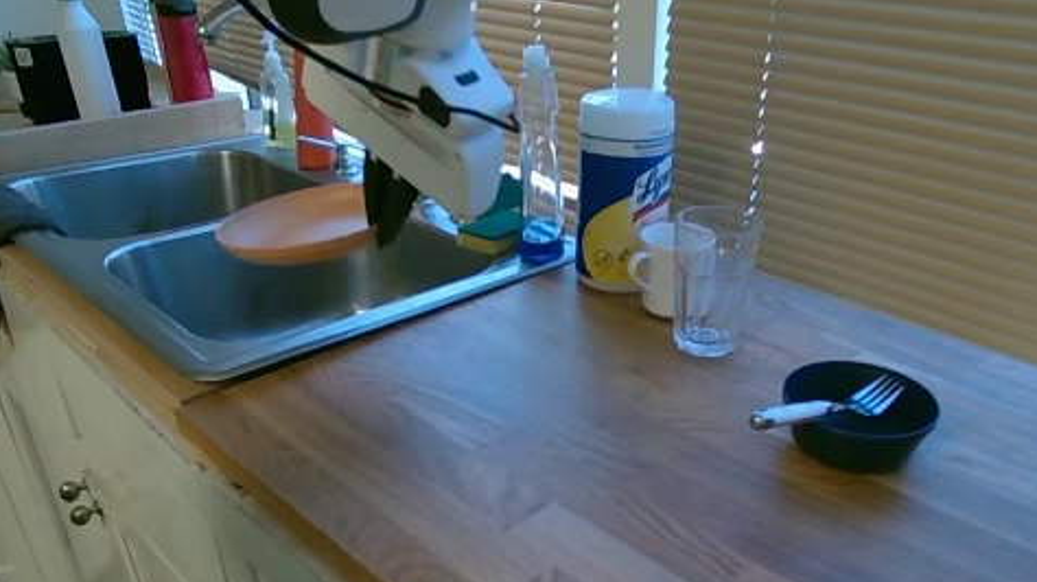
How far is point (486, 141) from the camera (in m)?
0.654
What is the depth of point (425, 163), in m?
0.684
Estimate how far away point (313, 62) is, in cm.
71.0
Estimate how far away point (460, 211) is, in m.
0.684
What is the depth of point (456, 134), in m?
0.628
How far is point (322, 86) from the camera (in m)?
0.718
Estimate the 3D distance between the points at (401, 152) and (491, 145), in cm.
8.5
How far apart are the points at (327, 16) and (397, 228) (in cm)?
26.6
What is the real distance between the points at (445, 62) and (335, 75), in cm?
12.9
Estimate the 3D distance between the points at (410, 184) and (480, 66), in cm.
12.5
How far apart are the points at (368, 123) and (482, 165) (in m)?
0.118
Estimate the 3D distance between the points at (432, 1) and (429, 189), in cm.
15.0
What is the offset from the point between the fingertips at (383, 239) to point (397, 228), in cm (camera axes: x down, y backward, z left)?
-0.7, 1.3, -1.5
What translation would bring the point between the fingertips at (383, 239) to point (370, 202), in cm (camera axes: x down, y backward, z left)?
-2.6, 3.3, 0.5
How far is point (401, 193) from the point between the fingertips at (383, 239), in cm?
7.4
